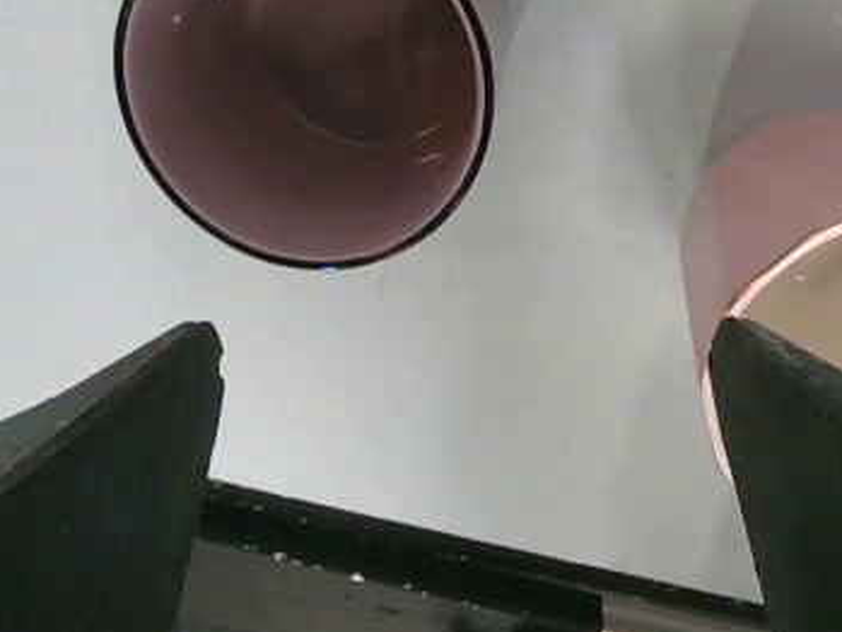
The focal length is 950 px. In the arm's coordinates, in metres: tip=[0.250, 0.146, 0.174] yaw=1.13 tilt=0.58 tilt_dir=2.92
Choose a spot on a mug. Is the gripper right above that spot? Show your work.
Mug: at (302, 61)
Going straight down, the gripper lands at: (539, 122)
Offset right in the picture ≈ -0.073 m
Offset up in the picture ≈ 0.020 m
Picture right, in the arm's axes = (cos(yaw), sin(yaw)) = (cos(1.13), sin(1.13)) = (0.427, 0.904)
Picture up, in the arm's axes = (-sin(yaw), cos(yaw)) = (-0.904, 0.427)
Move = offset right × picture right + offset up × picture up = -0.073 × (0.427, 0.904) + 0.020 × (-0.904, 0.427) = (-0.049, -0.057) m
Target = tip + move = (0.250, 0.146) + (-0.049, -0.057) = (0.201, 0.089) m
Distance to move = √((-0.049)² + (-0.057)²) = 0.075 m
Lined up (within 0.02 m)? 0.075 ≥ 0.02, so no
